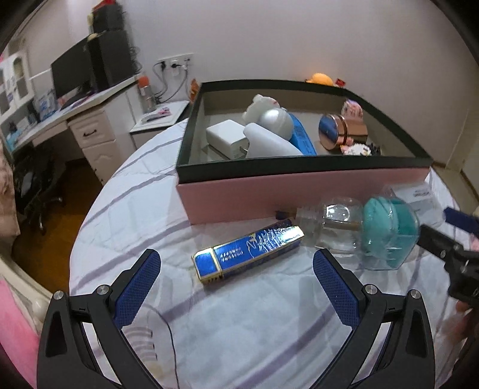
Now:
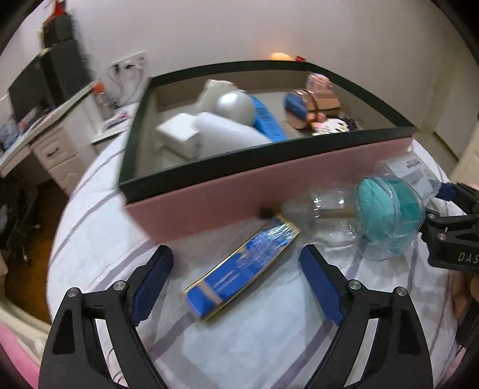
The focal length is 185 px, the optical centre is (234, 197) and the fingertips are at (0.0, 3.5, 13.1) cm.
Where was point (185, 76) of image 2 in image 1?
[232, 87]
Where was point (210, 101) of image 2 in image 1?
[256, 114]
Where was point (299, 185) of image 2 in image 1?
[315, 195]
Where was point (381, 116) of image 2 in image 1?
[404, 146]
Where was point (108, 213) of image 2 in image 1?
[151, 192]
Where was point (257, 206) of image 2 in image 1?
[277, 207]
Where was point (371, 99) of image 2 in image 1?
[397, 130]
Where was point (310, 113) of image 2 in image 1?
[339, 136]
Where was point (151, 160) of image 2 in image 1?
[198, 154]
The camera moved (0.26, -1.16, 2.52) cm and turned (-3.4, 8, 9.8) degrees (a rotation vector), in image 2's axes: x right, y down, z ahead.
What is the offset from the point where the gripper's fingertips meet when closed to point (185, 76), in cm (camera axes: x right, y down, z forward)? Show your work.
Match in image 1: (232, 87)
Lens distortion: too large to triangulate
Estimated depth ≈ 22.9 cm
Right of the camera ≈ -7.5 cm
Down from the camera ≈ -18.2 cm
Offset = (right, down, depth) - fingertips = (-7.5, -18.2, 22.9) - (0.0, 3.5, 13.1) = (-7.5, -21.7, 9.8) cm
If I closed now, would that point be between the fingertips? no
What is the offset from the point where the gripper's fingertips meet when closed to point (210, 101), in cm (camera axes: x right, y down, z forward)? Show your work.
Match in image 1: (256, 114)
Lens distortion: too large to triangulate
Estimated depth ≈ 17.2 cm
Right of the camera ≈ -2.5 cm
Down from the camera ≈ -9.9 cm
Offset = (right, down, depth) - fingertips = (-2.5, -9.9, 17.2) - (0.0, 3.5, 13.1) = (-2.5, -13.4, 4.1) cm
If I closed now, would that point be between the fingertips? no
